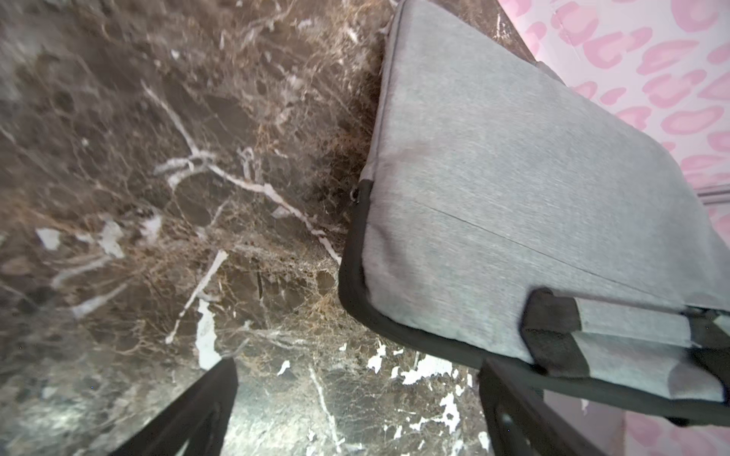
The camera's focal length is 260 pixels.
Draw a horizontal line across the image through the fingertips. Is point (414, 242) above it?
Yes.
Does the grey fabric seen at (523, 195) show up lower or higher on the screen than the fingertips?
The grey fabric seen at (523, 195) is higher in the photo.
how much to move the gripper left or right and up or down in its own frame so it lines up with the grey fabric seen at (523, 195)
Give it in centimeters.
The alignment correction needed for the grey fabric seen at (523, 195) in the end effector's frame is 12.5 cm to the right and 2.2 cm up.
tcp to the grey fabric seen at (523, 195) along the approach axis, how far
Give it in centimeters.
11.8 cm in the pointing direction.
